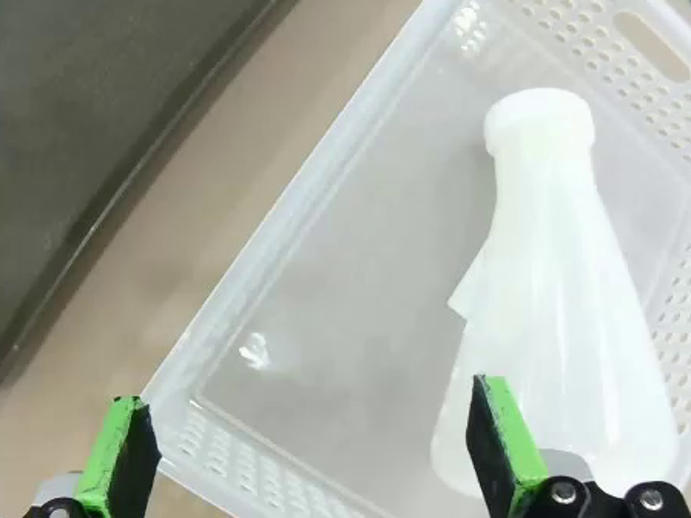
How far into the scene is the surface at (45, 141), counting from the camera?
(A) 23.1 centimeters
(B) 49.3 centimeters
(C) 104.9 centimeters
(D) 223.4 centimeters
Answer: A
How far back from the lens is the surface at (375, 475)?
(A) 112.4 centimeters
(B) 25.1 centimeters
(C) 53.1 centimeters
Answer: B
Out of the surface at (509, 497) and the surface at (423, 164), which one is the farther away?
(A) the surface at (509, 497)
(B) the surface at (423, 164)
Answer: B
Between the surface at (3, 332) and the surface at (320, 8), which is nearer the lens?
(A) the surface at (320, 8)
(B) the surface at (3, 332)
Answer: B
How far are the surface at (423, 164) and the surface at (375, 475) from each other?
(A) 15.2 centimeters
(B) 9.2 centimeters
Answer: A
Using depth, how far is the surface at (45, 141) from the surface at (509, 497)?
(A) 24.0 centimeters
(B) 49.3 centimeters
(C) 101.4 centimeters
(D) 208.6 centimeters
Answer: A
